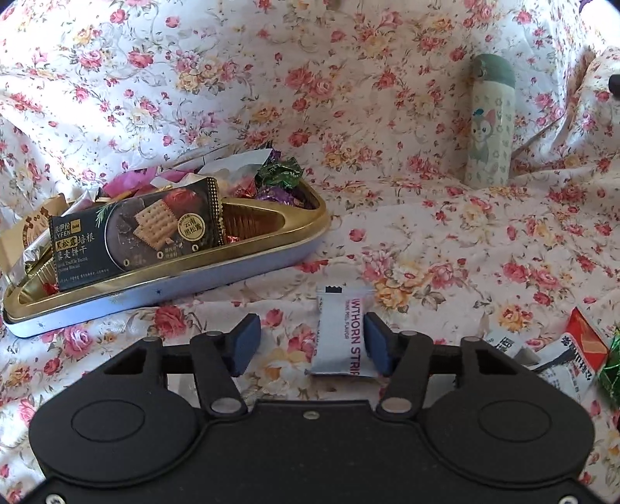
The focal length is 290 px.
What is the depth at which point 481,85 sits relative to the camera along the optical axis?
0.279 m

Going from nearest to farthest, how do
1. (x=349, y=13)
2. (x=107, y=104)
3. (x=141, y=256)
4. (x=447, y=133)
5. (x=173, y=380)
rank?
(x=173, y=380)
(x=141, y=256)
(x=349, y=13)
(x=107, y=104)
(x=447, y=133)

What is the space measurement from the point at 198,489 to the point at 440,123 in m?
0.440

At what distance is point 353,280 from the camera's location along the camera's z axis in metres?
0.192

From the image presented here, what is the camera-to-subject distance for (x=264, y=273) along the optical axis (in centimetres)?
18.9

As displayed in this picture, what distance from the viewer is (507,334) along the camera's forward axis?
128mm

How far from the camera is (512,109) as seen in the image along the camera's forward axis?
27.8cm

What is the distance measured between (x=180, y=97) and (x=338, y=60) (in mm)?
177

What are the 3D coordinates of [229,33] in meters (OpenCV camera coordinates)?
(-0.079, -0.208, 0.207)

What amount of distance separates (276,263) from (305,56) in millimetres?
223

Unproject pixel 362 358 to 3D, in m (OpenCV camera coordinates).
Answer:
(0.024, 0.051, 0.132)

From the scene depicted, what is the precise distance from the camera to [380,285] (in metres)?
0.189

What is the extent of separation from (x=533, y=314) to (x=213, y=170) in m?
0.294

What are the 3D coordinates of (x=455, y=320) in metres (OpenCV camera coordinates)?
(0.089, 0.042, 0.162)

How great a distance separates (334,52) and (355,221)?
0.187 meters

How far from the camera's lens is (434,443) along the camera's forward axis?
0.045 metres

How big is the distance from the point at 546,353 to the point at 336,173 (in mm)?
296

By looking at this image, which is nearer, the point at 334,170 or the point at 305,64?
the point at 305,64

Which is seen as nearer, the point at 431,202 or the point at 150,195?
the point at 150,195

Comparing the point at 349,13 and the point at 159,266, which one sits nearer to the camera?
the point at 159,266

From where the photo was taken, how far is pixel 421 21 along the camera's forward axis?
222 millimetres

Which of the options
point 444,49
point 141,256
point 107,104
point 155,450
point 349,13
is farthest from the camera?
point 444,49

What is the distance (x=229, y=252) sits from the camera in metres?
0.172
